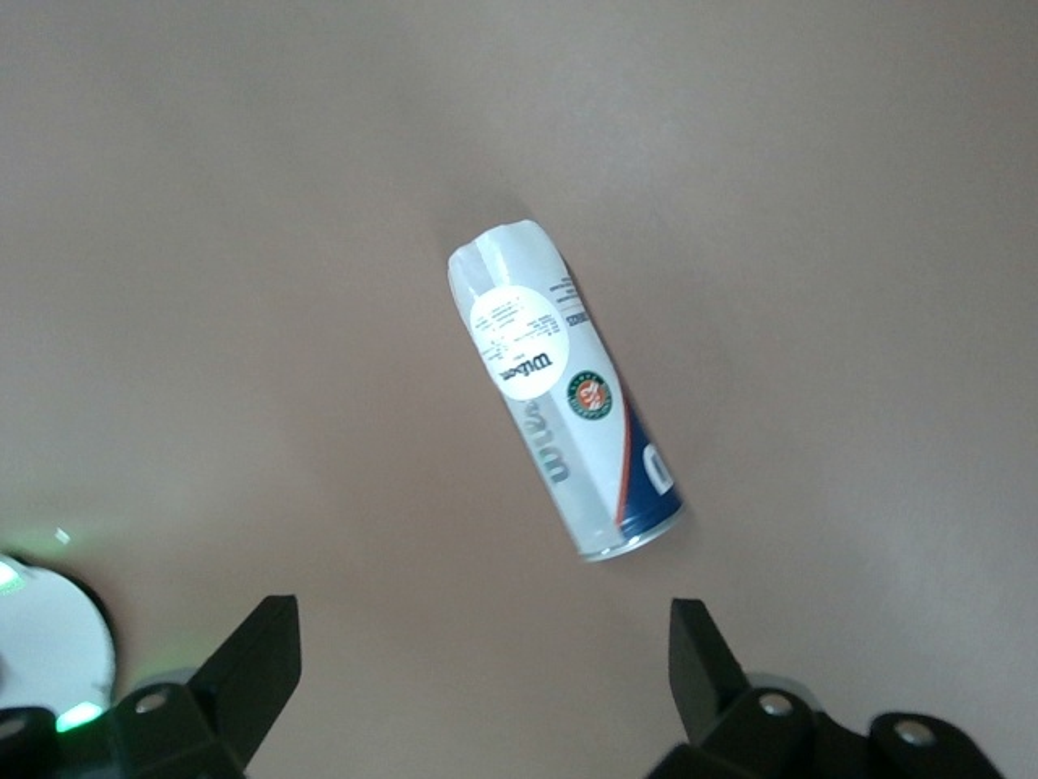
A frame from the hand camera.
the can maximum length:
213 mm
